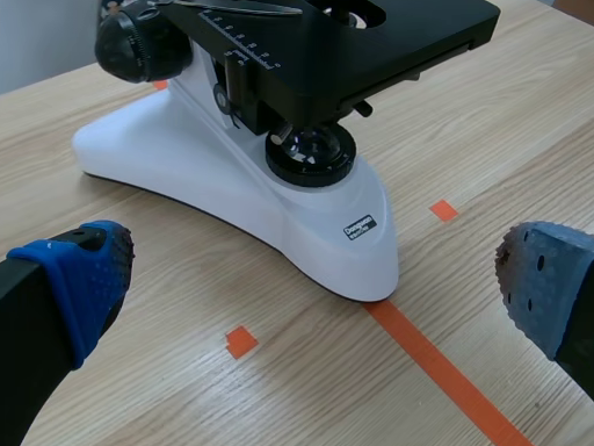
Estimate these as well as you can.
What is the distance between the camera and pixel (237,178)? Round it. 34 centimetres, roughly.
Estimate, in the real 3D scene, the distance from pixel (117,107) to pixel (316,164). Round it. I'd say 28 centimetres.
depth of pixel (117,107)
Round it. Estimated at 48 centimetres.
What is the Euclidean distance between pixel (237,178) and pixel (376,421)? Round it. ~19 centimetres
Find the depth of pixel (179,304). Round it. I'd estimate 34 centimetres.
